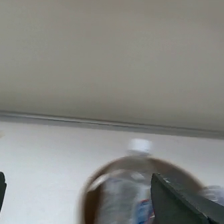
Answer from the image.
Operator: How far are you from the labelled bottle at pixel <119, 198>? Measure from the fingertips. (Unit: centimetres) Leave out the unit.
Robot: 19.1
